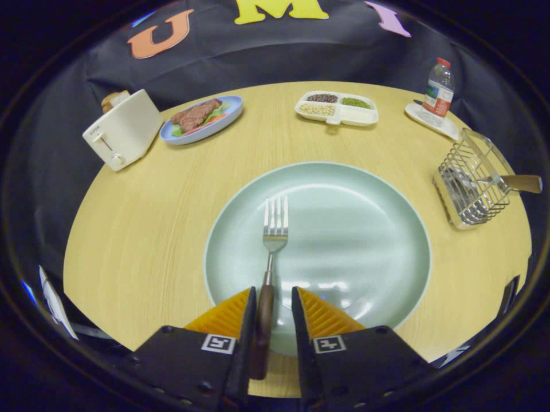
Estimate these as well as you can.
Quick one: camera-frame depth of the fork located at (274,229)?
about 17.6 cm
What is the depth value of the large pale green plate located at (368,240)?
about 15.6 cm
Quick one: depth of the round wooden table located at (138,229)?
about 20.9 cm
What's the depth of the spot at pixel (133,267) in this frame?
about 17.6 cm
